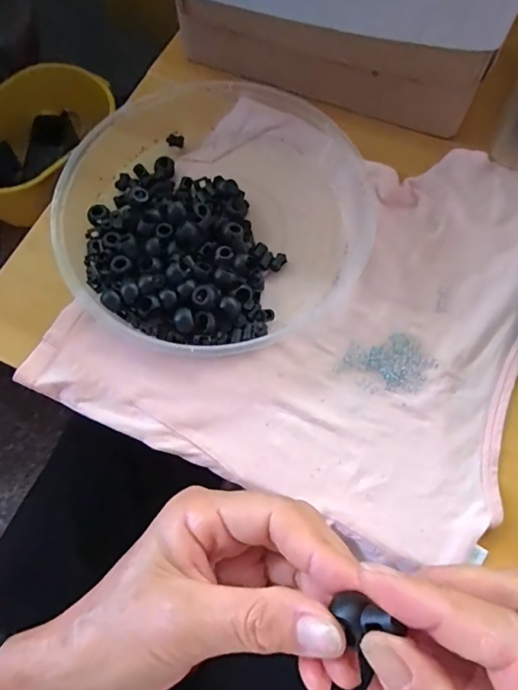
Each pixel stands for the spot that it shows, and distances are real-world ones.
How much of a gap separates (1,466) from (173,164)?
68.7cm

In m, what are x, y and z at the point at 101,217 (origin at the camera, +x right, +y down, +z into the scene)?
(-0.126, -0.102, 0.366)

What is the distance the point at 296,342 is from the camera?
1.114 ft

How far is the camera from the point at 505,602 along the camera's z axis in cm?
15.1

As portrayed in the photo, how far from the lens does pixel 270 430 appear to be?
12.58 inches

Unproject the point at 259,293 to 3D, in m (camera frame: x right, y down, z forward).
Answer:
(0.000, -0.039, 0.350)

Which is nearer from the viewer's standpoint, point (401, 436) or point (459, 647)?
point (459, 647)

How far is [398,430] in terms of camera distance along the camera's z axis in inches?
12.50

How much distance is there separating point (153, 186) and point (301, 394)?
0.692ft

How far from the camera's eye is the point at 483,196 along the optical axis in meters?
0.38

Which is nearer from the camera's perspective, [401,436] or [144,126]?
[401,436]

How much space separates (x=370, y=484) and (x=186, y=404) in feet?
0.45

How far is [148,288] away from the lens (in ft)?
1.08

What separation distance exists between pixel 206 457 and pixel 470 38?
0.39 meters

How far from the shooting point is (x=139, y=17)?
0.78 meters

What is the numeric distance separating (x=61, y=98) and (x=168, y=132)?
40.6 centimetres

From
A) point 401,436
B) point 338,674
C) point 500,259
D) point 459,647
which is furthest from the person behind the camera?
point 500,259

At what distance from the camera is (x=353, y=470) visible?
31.0 cm

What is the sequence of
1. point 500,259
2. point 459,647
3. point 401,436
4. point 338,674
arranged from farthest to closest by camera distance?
point 500,259
point 401,436
point 338,674
point 459,647

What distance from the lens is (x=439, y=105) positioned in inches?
14.88

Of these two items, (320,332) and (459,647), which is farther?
(320,332)

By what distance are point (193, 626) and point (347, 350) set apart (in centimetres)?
21.7

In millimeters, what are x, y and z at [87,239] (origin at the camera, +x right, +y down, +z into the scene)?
(-135, -83, 361)
